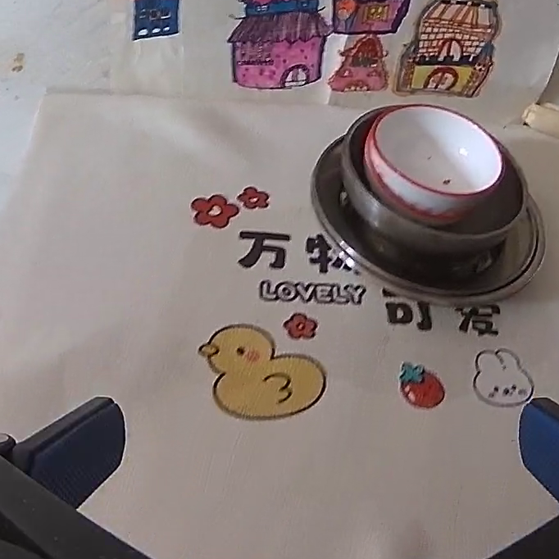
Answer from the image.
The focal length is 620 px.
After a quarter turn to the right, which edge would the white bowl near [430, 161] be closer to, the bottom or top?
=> bottom
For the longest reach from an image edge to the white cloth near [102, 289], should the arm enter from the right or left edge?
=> right
